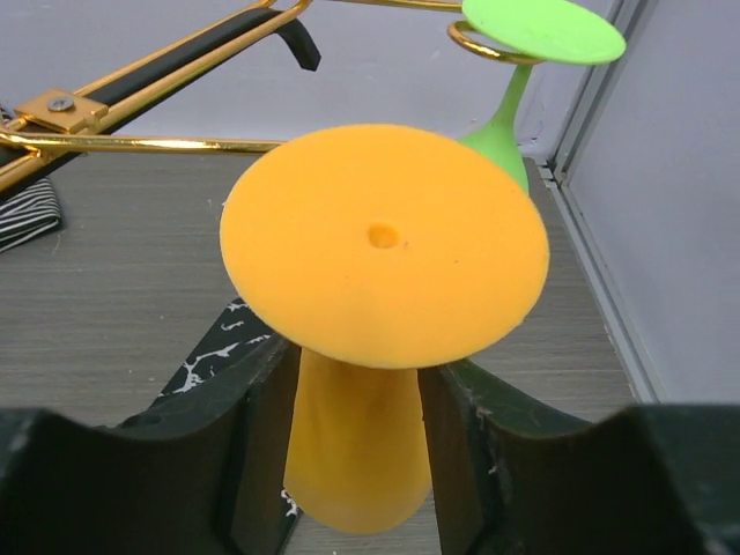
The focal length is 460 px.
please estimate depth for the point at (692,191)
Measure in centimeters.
~42 centimeters
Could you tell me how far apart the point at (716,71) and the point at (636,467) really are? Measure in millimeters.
~495 millimeters
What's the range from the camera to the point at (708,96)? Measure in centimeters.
~40 centimeters
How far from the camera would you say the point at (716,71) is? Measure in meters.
~0.39 meters
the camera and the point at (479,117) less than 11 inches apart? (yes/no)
no
